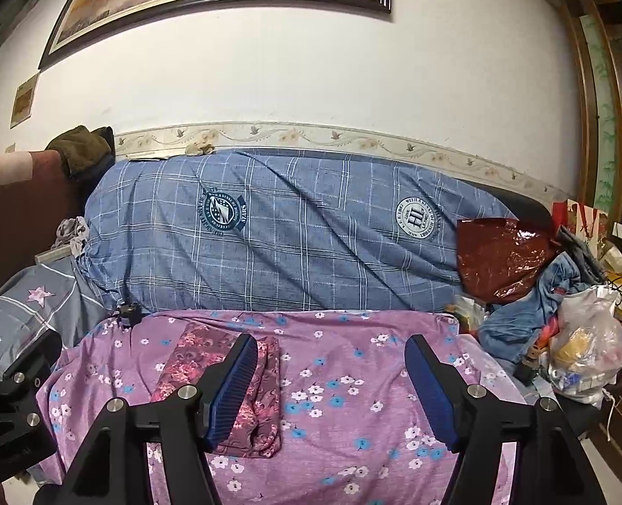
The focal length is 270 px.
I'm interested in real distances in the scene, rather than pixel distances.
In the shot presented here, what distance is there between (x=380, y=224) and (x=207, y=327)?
1.619 feet

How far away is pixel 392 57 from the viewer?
32.00 inches

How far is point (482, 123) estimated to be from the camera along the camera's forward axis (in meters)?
0.908

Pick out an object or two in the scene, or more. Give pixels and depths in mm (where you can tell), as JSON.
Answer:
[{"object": "blue checked bedding roll", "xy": [280, 230], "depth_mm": 676}, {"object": "clear plastic bag", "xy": [586, 352]}, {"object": "red foil bag", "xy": [503, 256], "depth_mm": 587}]

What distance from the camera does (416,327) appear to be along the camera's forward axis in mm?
612

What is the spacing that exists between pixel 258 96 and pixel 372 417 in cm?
99.8

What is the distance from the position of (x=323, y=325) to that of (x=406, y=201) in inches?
16.29

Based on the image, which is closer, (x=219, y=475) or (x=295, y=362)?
(x=219, y=475)

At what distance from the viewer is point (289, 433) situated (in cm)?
34.1

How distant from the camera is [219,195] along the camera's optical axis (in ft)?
2.208

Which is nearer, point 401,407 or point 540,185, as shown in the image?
point 401,407

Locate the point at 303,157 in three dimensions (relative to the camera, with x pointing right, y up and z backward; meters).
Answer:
(-0.024, 0.281, -0.759)

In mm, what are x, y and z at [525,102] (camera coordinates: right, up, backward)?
(1062, 791, -873)

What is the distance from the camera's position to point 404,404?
15.25 inches

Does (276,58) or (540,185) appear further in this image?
(540,185)

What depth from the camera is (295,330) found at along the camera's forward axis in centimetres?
60.3

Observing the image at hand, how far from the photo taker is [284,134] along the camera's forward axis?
2.898ft

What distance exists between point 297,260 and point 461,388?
0.608m
